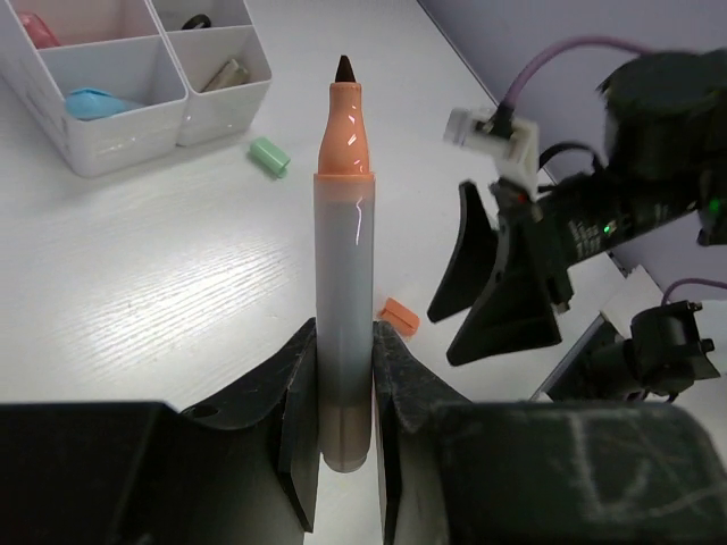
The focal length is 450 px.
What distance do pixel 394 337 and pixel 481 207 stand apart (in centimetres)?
27.3

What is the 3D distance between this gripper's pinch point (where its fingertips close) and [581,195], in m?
0.221

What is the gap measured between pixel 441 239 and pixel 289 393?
1.592ft

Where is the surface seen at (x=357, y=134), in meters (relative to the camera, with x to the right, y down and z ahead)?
(-0.002, -0.032, 0.099)

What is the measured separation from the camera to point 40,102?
1.104 feet

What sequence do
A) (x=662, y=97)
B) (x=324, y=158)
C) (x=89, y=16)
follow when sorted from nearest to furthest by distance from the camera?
(x=324, y=158), (x=662, y=97), (x=89, y=16)

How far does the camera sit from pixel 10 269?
31.5 centimetres

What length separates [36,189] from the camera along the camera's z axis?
0.346 meters

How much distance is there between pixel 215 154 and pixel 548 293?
1.103ft

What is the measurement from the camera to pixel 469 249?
37.5 centimetres

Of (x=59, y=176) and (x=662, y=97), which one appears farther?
(x=59, y=176)

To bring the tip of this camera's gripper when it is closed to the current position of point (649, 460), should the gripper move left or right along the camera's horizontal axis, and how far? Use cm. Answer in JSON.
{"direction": "right", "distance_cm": 2.7}

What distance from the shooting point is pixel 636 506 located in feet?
0.098

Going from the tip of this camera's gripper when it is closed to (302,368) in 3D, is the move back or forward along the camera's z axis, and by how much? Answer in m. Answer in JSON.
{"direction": "back", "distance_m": 0.050}

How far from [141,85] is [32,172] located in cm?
11.3

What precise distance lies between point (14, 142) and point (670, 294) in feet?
2.960

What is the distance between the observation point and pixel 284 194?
0.463 metres

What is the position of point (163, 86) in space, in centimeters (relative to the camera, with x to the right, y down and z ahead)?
(-17.7, -16.6, 38.2)

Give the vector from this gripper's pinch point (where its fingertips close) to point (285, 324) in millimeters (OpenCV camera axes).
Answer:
(-67, 25, 252)

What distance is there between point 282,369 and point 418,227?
1.502 ft

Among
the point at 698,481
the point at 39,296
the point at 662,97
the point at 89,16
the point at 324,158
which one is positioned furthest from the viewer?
the point at 89,16

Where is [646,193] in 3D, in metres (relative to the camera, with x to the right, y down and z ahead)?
(0.181, -0.055, 0.284)

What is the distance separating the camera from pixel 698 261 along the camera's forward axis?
70.2 centimetres

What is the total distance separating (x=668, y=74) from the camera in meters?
0.253

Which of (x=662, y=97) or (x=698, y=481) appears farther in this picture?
(x=662, y=97)

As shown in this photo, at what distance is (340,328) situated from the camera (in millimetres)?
108

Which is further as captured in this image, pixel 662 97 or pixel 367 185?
pixel 662 97
